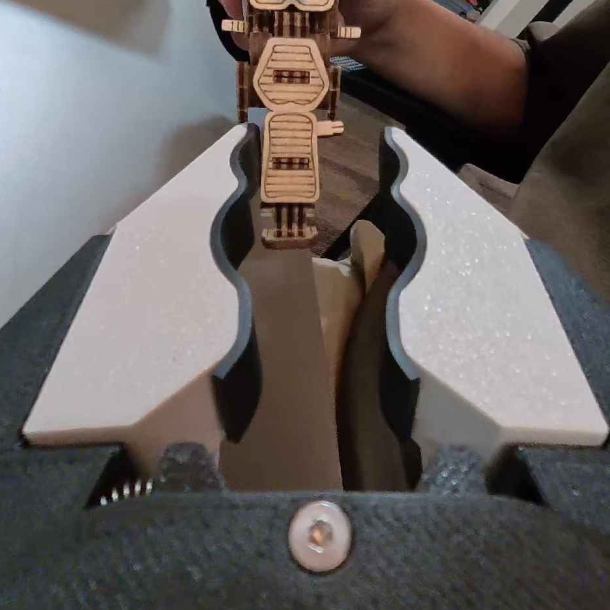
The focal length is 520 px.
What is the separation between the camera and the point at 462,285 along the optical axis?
0.084 m

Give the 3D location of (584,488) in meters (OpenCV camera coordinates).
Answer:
(0.031, 0.019, 0.063)

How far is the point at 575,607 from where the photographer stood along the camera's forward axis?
5.2cm

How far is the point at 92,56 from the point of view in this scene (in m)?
0.245

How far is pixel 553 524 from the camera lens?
57 millimetres

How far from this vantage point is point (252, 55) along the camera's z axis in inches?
5.22

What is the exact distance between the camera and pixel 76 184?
19.9 centimetres

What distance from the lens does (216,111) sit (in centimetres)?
27.9

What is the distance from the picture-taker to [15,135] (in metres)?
0.195

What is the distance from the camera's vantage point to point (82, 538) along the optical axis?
58mm
